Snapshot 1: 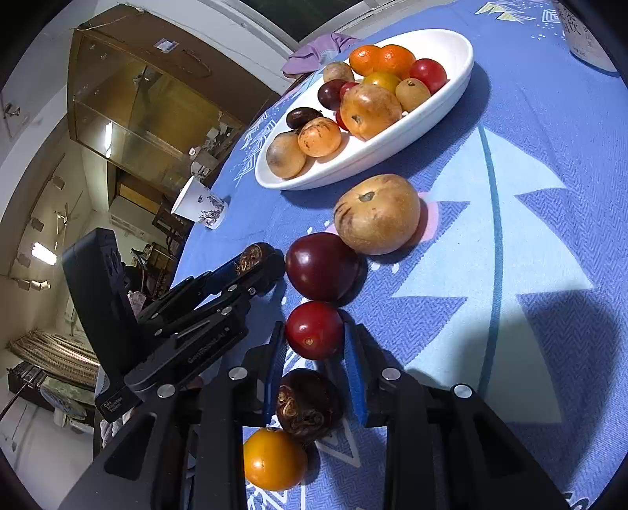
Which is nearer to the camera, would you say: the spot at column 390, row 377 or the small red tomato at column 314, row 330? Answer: spot at column 390, row 377
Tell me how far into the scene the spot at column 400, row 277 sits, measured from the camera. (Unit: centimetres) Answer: 12.0
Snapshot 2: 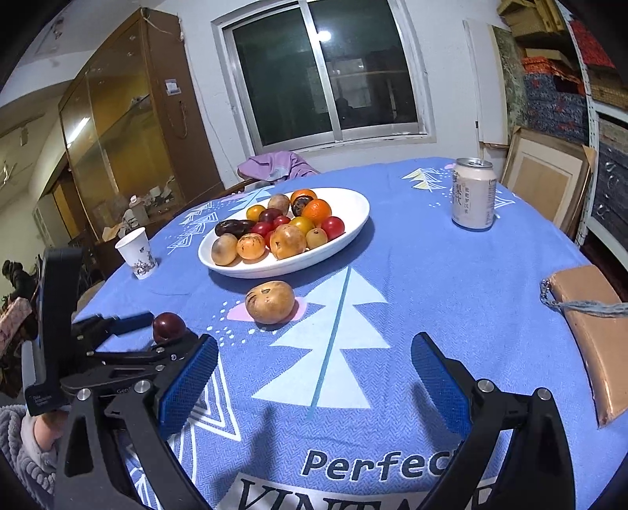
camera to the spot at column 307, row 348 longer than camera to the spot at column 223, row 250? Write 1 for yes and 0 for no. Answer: 0
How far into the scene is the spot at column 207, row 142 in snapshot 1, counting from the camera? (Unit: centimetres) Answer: 146.4
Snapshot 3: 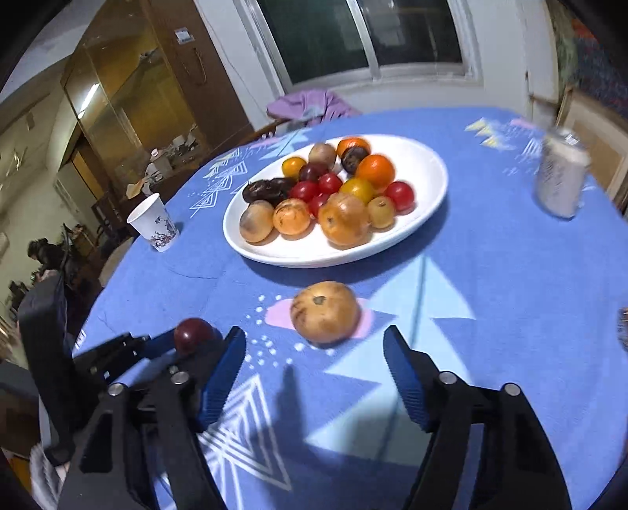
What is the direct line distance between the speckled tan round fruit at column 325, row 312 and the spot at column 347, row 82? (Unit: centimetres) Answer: 145.0
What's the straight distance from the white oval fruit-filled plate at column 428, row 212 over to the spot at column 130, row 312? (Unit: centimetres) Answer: 39.3
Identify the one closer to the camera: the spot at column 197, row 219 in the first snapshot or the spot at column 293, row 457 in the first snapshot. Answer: spot at column 293, row 457 in the first snapshot
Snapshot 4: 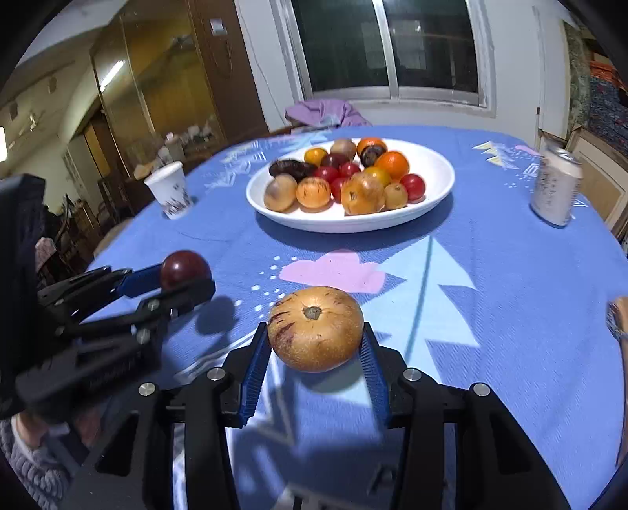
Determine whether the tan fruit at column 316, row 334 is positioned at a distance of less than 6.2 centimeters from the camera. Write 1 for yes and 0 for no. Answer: 0
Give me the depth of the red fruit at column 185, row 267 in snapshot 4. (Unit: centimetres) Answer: 14.3
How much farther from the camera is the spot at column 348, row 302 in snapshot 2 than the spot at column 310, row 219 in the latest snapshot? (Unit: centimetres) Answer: 3.1
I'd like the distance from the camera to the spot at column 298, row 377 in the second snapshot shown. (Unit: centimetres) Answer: 17.4
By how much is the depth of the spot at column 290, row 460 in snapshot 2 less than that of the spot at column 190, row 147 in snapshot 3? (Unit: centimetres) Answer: 118.9
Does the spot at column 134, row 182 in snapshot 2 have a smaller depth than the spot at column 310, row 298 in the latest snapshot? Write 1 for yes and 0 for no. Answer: 0
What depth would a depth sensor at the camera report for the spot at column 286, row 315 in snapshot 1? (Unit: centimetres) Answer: 17.2
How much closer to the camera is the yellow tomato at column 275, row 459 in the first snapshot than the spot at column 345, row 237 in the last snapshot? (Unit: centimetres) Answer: 14.6
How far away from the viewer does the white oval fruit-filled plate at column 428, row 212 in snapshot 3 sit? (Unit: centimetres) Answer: 17.3
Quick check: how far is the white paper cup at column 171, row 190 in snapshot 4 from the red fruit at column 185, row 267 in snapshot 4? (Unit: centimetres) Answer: 27.3
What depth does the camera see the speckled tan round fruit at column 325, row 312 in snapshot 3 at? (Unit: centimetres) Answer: 15.2
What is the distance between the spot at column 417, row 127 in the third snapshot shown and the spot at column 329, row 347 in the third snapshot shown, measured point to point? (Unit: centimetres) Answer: 41.4
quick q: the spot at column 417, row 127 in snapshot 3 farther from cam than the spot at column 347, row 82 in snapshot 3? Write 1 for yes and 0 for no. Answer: 0
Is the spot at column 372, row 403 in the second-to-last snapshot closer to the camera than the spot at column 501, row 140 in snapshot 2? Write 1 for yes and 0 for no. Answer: 1
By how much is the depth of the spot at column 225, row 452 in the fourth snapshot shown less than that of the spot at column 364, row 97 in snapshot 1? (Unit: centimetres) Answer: 7.5
